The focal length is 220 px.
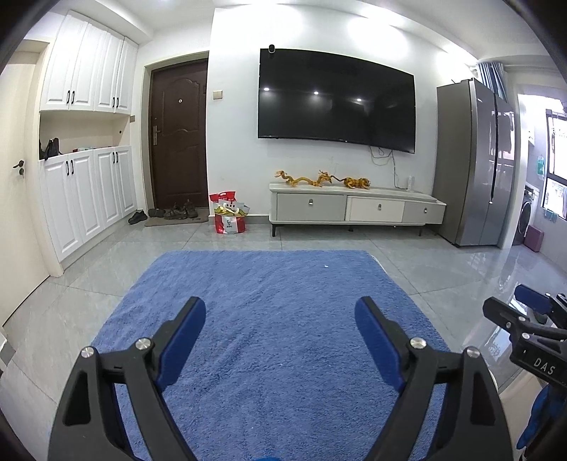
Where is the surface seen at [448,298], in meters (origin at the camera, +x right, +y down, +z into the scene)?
(1.031, 0.366, 1.008)

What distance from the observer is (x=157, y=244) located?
5.527 ft

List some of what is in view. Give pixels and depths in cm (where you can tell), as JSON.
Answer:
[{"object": "blue fuzzy cloth", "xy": [276, 301], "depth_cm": 38.6}, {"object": "grey fridge", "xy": [475, 163]}, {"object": "red bag", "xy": [229, 220], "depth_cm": 185.0}, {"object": "TV console", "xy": [354, 209], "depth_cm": 178.6}]

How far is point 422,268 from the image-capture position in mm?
1345

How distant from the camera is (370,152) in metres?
1.850

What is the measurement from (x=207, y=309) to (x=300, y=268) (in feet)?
0.737

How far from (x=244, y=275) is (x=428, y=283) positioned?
1281 mm

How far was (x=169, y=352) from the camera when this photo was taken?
6.6 centimetres

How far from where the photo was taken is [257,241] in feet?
5.734

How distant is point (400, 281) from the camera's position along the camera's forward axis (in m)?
1.213

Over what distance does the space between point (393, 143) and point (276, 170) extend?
1.181 m

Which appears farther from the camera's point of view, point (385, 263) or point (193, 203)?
point (193, 203)

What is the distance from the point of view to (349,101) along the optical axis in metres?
1.601

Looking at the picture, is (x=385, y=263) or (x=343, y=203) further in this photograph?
(x=343, y=203)

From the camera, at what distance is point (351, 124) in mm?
1691

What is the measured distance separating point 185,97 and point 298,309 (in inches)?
109.43

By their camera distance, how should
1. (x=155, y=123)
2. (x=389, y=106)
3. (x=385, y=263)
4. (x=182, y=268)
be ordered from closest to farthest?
(x=182, y=268)
(x=385, y=263)
(x=389, y=106)
(x=155, y=123)

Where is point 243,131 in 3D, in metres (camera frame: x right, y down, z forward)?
(-0.326, -0.949, 1.746)
